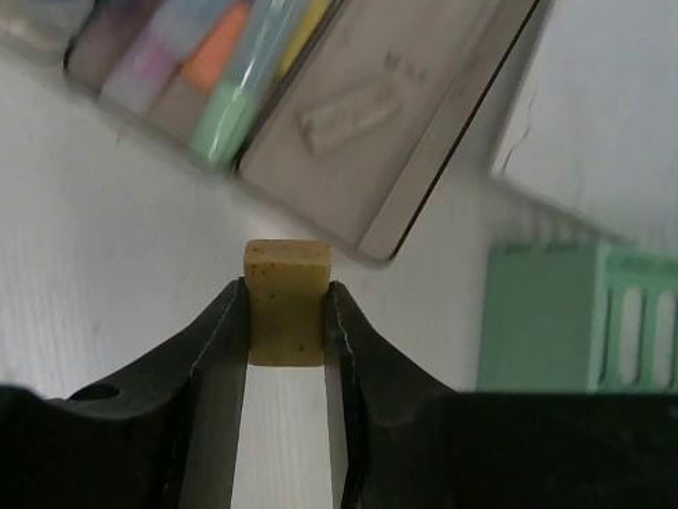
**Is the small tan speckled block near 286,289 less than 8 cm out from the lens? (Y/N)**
N

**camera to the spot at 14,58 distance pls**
about 25.5 cm

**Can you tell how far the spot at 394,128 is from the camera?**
about 30.2 cm

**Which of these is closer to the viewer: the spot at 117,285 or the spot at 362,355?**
the spot at 362,355

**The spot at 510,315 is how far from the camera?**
about 27.5 cm

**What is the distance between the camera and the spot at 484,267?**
about 31.1 cm

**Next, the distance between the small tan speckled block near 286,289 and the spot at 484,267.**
about 19.8 cm

